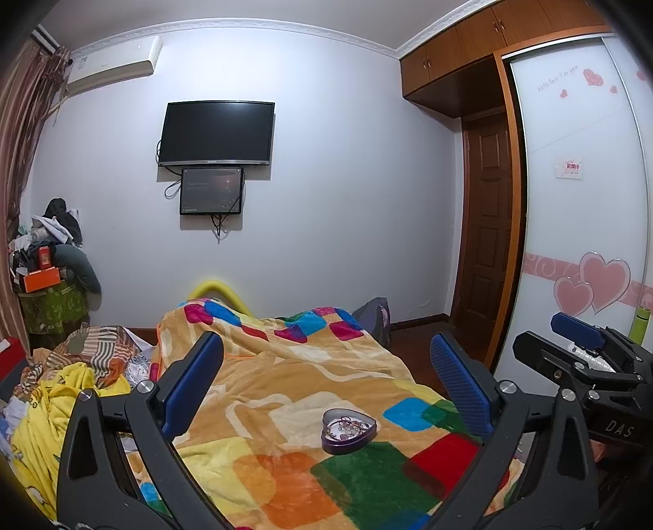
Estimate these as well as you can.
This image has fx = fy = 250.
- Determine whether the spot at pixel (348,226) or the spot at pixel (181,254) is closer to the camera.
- The spot at pixel (181,254).
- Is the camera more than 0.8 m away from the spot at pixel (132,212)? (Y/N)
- Y.
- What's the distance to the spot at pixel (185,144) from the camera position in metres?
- About 1.24 m.
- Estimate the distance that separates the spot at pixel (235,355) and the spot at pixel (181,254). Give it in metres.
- About 1.05 m.
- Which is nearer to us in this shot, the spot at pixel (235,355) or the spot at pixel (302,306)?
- The spot at pixel (235,355).
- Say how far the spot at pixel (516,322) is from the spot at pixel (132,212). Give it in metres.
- About 2.36 m.
